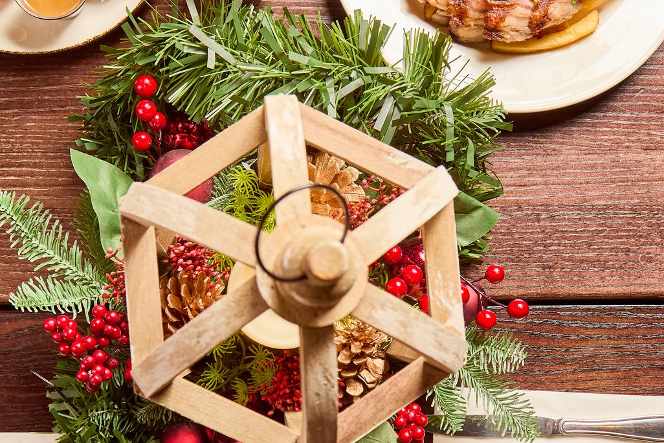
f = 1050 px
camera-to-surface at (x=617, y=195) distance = 93.9 centimeters
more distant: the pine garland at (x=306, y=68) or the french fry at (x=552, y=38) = The french fry
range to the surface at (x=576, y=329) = 92.7 centimeters
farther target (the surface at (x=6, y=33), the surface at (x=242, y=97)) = The surface at (x=6, y=33)
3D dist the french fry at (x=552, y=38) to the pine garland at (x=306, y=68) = 25.6 centimeters
